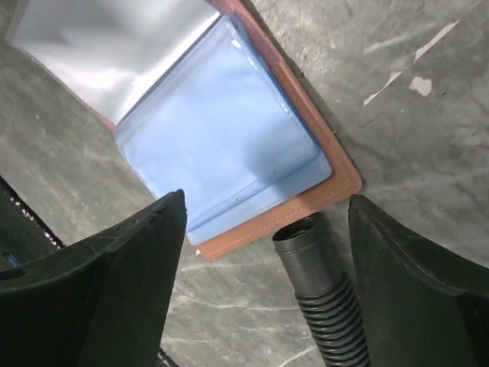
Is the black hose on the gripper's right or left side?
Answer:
Right.
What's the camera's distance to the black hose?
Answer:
16.4 cm.
